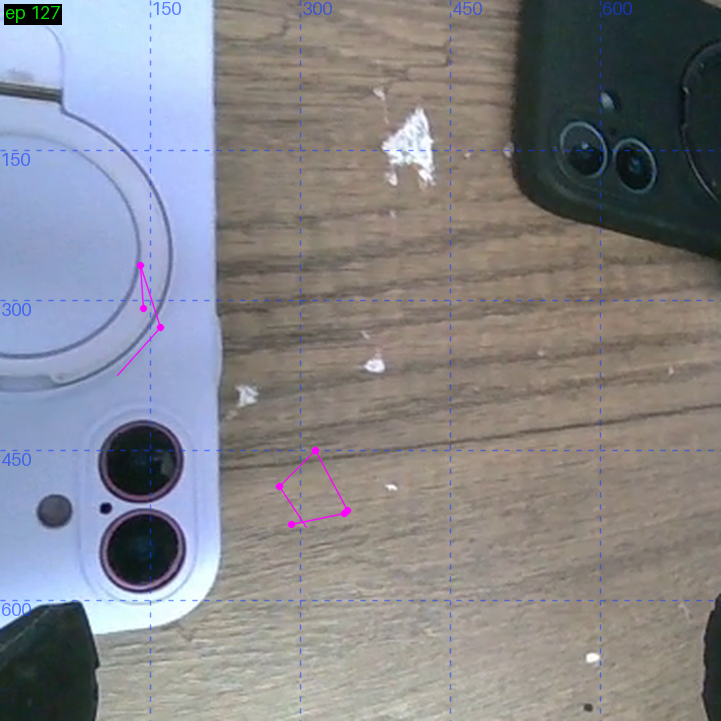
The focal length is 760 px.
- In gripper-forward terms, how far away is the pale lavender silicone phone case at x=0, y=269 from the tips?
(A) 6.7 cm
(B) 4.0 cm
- (A) 6.7 cm
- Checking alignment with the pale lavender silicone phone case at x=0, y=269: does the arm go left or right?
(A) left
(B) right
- (A) left
